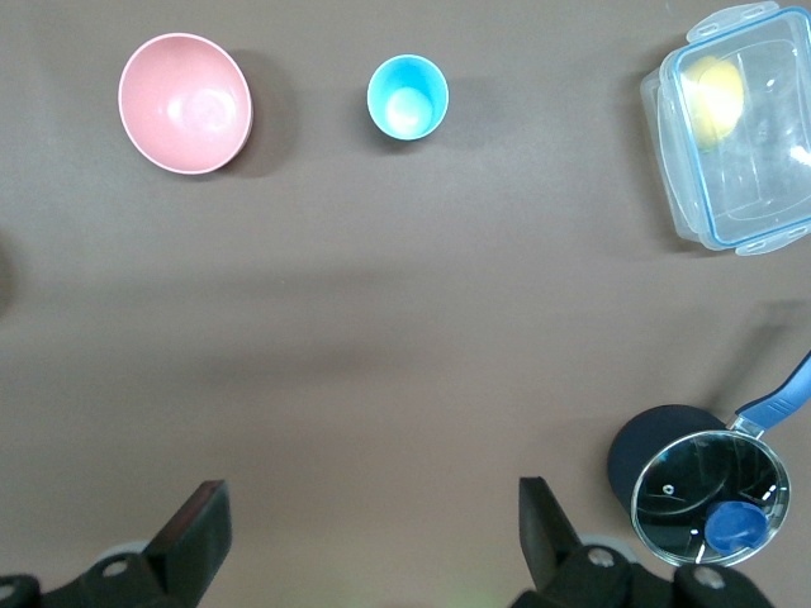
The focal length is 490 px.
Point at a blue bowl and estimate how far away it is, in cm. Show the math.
Pixel: (407, 98)
Edge pixels: (408, 55), (408, 139)
Size in pixels = 139 - 55 = 84 px
Actual size ≈ 8.7 cm
Distance from the camera = focal length * actual size / size in pixels = 490 * 8.7 / 84 = 50.8 cm
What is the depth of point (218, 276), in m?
0.585
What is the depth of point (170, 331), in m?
0.599
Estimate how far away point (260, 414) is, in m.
0.617
